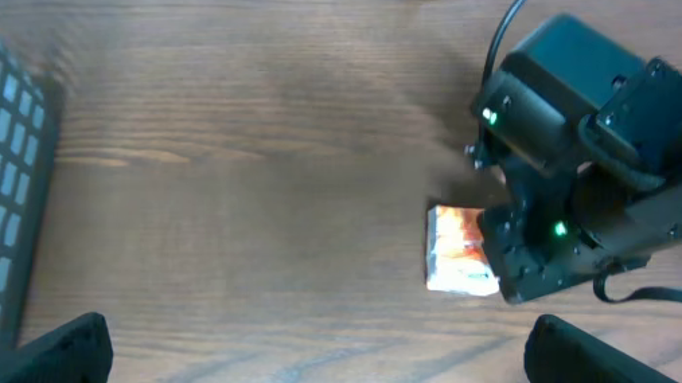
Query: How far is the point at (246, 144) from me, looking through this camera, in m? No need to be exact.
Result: 0.43 m
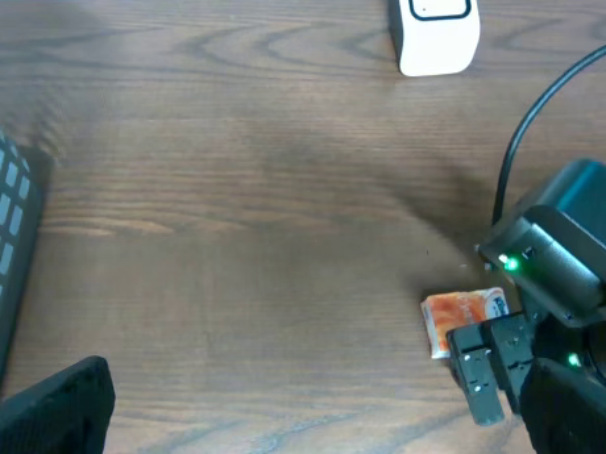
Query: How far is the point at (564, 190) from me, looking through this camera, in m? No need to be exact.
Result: 0.18 m
